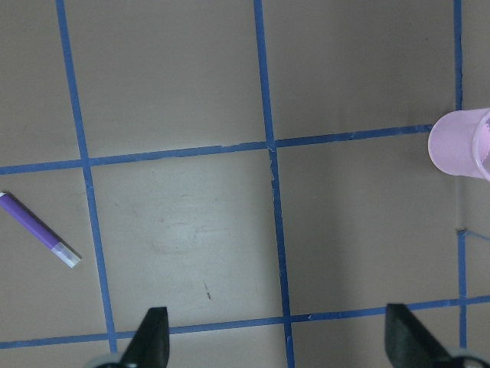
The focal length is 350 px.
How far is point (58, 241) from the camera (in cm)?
46.7
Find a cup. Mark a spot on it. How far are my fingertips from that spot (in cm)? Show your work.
Where the fingertips would meet: at (274, 312), depth ~ 16.0 cm
Cup: at (461, 142), depth ~ 38.3 cm
Ahead = object depth - fingertip depth = 38.3 - 16.0 = 22.3 cm
Right of the fingertips ~ 21.9 cm
Down from the fingertips ~ -10.3 cm
Straight-line distance = sqrt(ahead**2 + right**2 + down**2) = sqrt(22.3**2 + 21.9**2 + (-10.3)**2) = 32.9 cm
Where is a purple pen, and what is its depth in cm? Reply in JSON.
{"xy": [39, 229], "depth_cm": 46.0}
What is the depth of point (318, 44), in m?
0.439
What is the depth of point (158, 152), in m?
0.456
